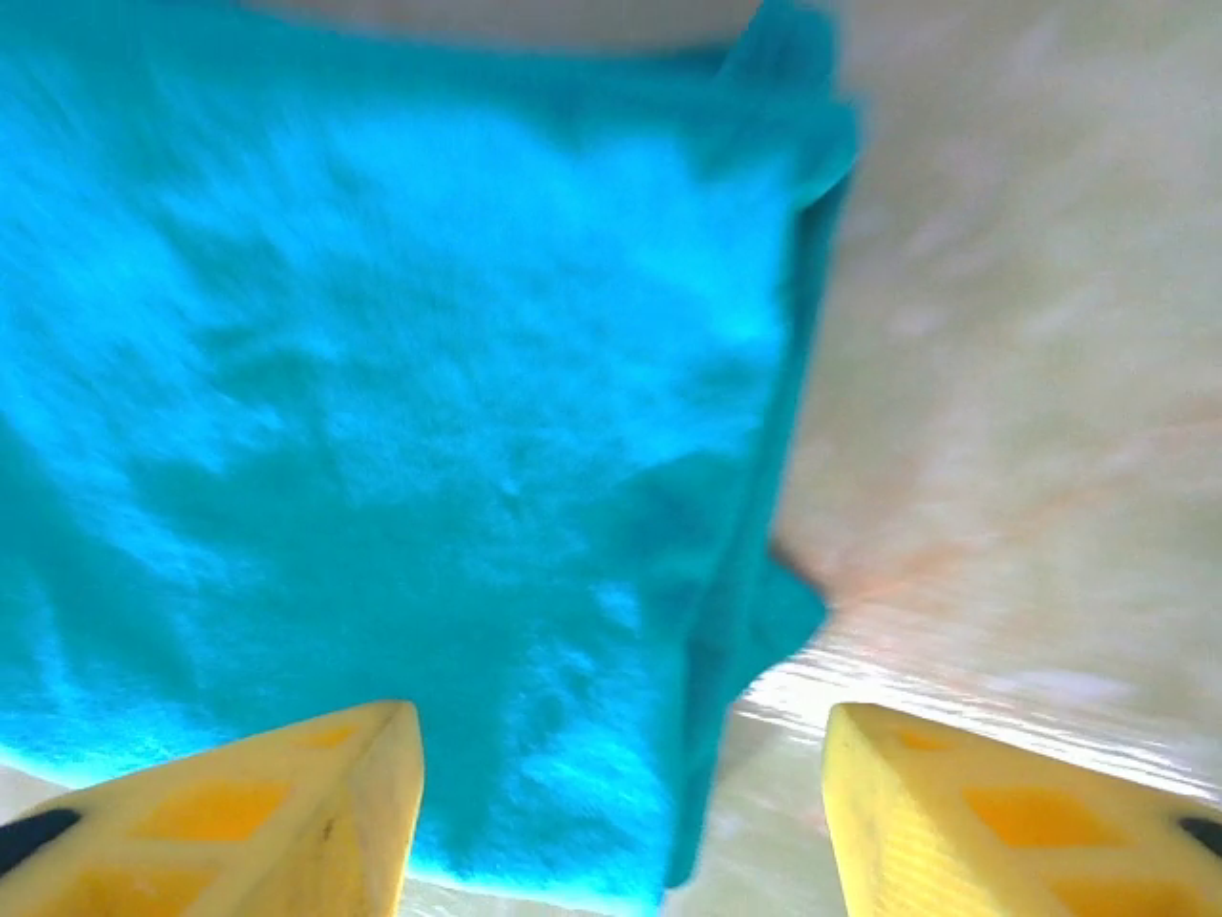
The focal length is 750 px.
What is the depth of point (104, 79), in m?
0.132
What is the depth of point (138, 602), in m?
0.164
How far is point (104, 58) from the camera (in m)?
0.132
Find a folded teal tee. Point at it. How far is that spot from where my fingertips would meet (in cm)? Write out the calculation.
Where the fingertips would meet: pixel (619, 692), depth ≈ 9.5 cm
Folded teal tee: pixel (382, 383), depth ≈ 14.8 cm
Ahead = object depth - fingertip depth = 14.8 - 9.5 = 5.3 cm
Right of the fingertips ≈ -4.6 cm
Down from the fingertips ≈ -4.5 cm
Total distance = √(ahead² + right² + down²) = √(5.3² + (-4.6)² + (-4.5)²) = 8.3 cm
